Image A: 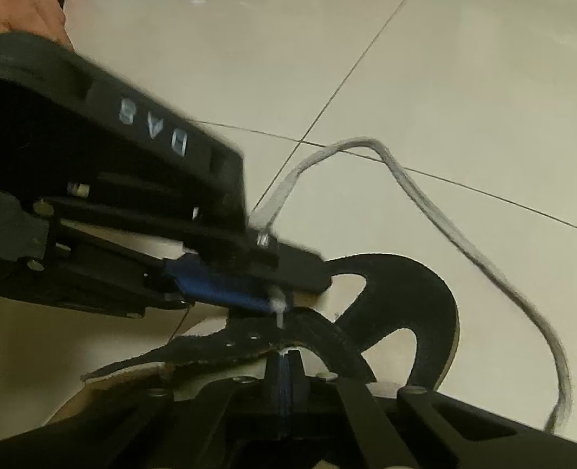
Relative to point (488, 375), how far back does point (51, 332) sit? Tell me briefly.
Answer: About 2.1 inches.
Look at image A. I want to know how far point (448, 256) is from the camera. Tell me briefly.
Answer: Roughly 9.5 inches.
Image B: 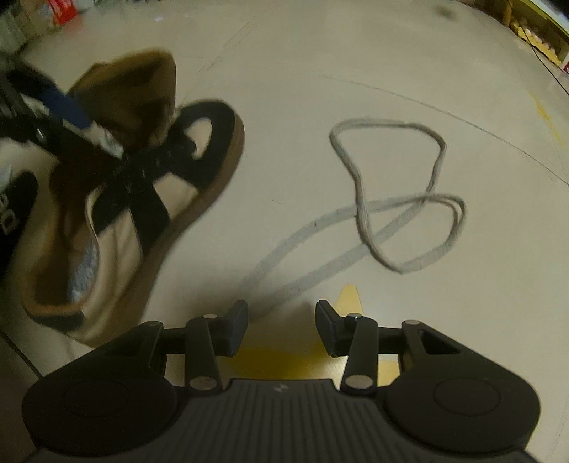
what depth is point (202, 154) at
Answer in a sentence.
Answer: It's about 7.6 inches away.
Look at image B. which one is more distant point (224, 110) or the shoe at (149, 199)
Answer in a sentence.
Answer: The more distant is point (224, 110).
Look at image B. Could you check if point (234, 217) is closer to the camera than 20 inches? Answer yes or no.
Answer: Yes
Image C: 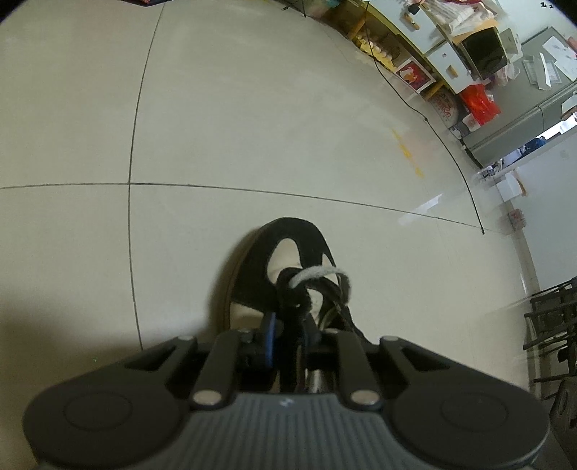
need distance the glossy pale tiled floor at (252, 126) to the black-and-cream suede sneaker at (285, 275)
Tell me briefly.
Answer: Roughly 8.5 inches in a straight line.
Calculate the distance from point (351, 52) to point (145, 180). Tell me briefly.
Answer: approx 39.1 inches
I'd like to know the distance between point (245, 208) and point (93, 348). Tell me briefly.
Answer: approx 7.1 inches
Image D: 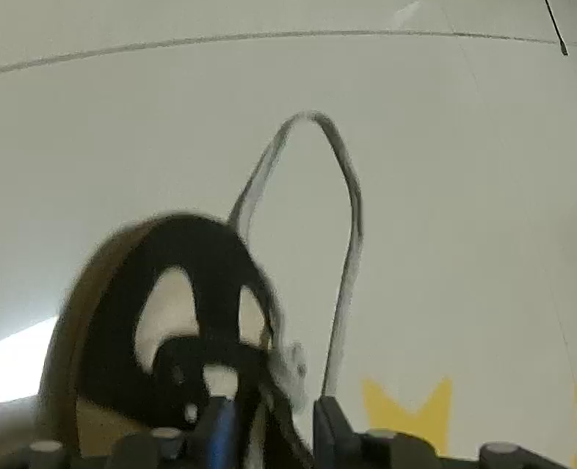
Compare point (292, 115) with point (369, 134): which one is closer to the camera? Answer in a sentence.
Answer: Point (292, 115) is closer.
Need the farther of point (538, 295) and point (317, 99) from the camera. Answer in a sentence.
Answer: Point (538, 295) lies farther out.
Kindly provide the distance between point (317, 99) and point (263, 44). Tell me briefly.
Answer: Close to 2.2 inches.
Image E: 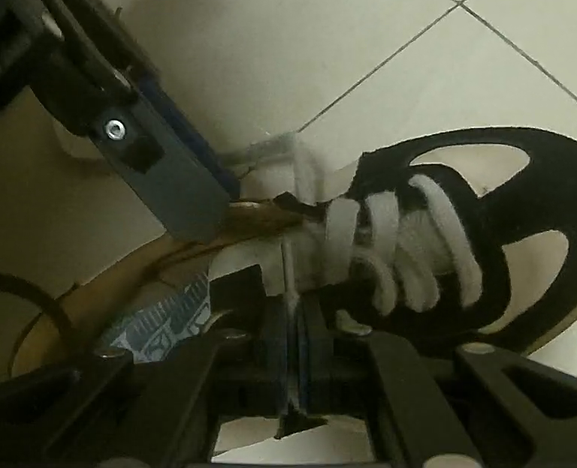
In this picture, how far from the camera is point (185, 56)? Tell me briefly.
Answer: Approximately 12.7 inches.
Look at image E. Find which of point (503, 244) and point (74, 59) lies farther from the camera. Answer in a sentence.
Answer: The more distant is point (503, 244).
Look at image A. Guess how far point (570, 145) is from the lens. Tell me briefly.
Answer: Maybe 11.3 inches.
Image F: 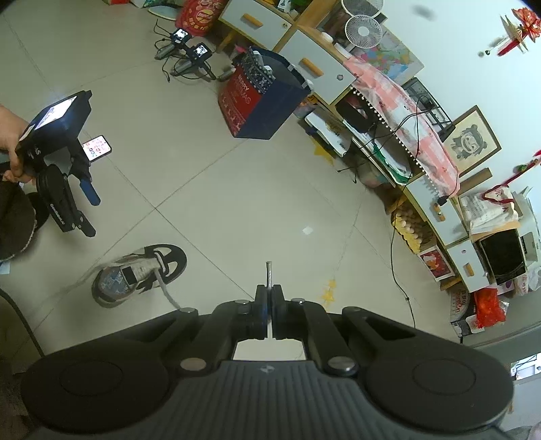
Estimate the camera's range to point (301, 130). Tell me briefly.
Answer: Approximately 46.8 inches.
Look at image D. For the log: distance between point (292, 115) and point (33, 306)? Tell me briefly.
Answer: Around 8.1 inches.
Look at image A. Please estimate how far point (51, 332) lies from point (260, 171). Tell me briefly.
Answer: Looks like 7.8 inches.
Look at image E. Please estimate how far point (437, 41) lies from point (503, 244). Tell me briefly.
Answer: Close to 5.4 inches.
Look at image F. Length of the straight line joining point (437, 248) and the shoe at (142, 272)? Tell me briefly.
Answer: About 58.8 inches.
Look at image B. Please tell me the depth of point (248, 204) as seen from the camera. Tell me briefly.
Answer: Somewhere near 9.3 inches.
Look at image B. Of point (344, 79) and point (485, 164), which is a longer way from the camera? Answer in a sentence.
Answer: The more distant is point (344, 79).
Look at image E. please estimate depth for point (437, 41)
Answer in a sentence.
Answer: It's roughly 10.8 inches from the lens.
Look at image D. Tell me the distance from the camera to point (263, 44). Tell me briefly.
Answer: 13.7 inches from the camera.
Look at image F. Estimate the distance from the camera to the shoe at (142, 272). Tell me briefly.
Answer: 19.7 inches from the camera.
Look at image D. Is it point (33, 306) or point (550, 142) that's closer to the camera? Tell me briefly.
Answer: Should be point (33, 306).
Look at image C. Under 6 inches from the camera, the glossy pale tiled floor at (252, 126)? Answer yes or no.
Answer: No
